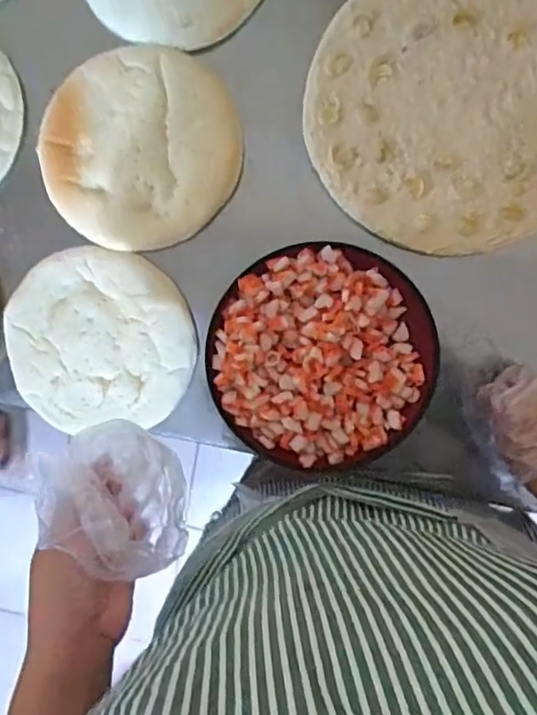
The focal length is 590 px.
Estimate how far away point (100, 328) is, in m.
0.606
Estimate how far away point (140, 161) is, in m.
0.590
